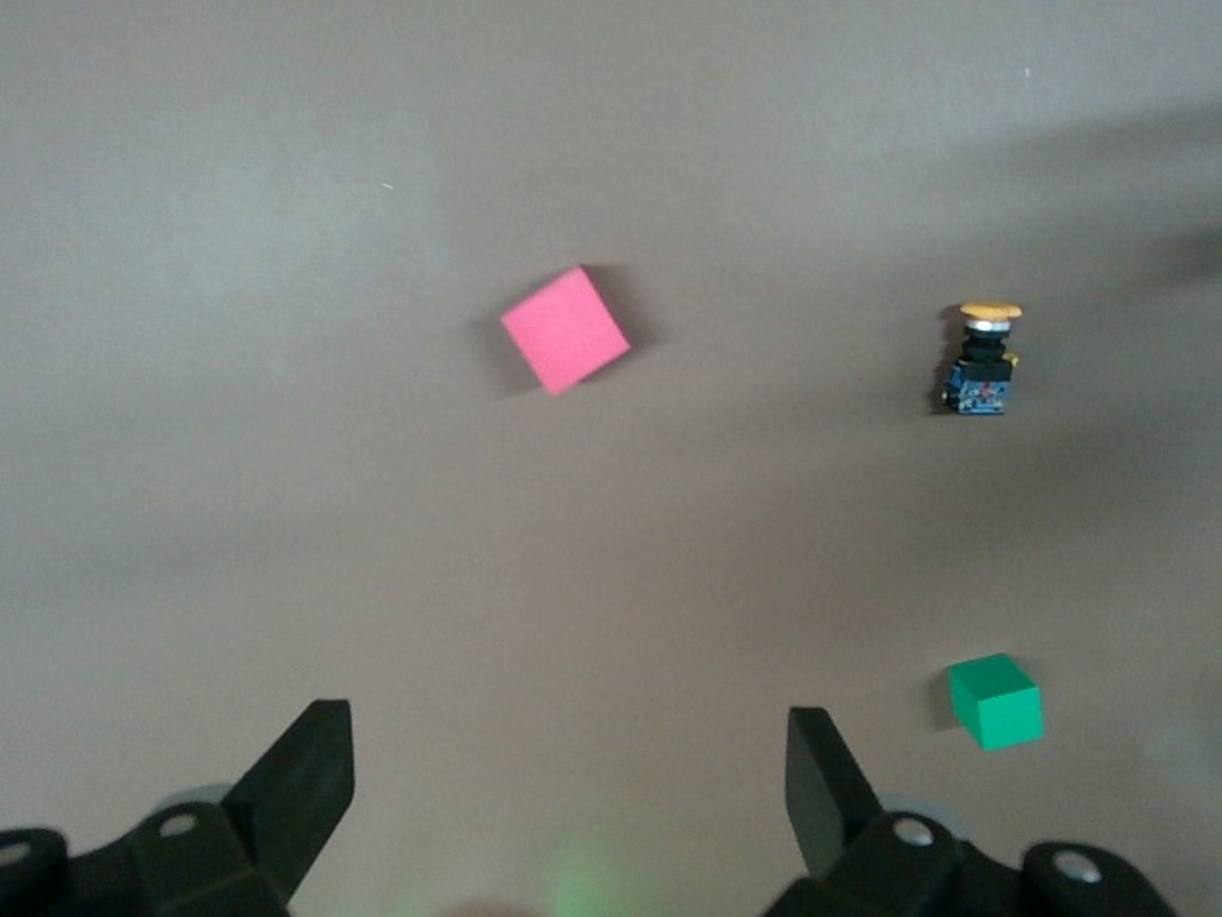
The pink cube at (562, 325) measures 5.9 cm across.
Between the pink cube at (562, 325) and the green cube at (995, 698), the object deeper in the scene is the green cube.
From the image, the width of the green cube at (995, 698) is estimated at 6.4 cm.
